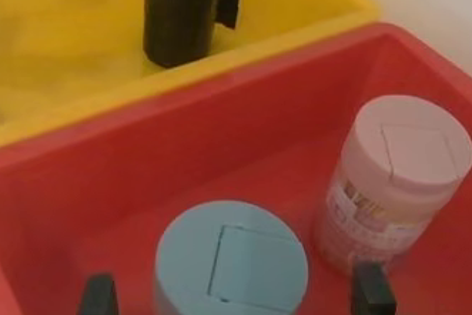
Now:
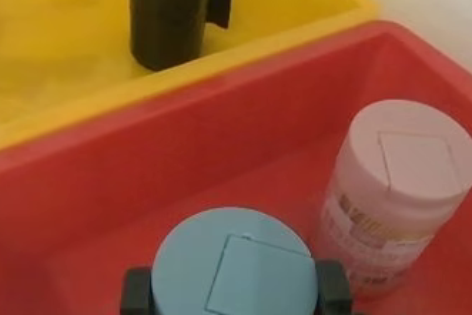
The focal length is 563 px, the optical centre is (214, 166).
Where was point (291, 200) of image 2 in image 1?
[296, 190]
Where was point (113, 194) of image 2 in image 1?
[132, 181]
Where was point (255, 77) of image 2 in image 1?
[266, 73]
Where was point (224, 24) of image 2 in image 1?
[232, 25]
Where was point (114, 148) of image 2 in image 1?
[136, 138]
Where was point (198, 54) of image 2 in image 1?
[207, 53]
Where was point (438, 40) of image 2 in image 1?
[434, 41]
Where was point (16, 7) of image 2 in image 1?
[33, 6]
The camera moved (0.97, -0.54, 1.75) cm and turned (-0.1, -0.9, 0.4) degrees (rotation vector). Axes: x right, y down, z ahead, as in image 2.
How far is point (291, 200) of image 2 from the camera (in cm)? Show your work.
In image 1: (296, 190)
Lens distortion: small
Without the rotation = (296, 190) rotated by (0.1, 0.9, -0.4) degrees = (305, 188)
Disparity in x = 305 - 291 = 14 px
Pixels from centre = 305 - 214 = 91 px
Depth = (focal length * move right - pixels from centre * move ahead) / disparity = (563 * 0.97 - 91 * 1.75) / 14 = (546.11 - 159.25) / 14 = 386.86 / 14 = 27.6 cm
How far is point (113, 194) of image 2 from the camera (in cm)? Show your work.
In image 1: (132, 181)
Lens distortion: small
Without the rotation = (132, 181) rotated by (0.1, 0.9, -0.4) degrees = (141, 181)
Disparity in x = 141 - 113 = 28 px
Pixels from centre = 141 - 214 = -73 px
Depth = (focal length * move right - pixels from centre * move ahead) / disparity = (563 * 0.97 - (-73) * 1.75) / 28 = (546.11 - (-127.75)) / 28 = 673.86 / 28 = 24.1 cm
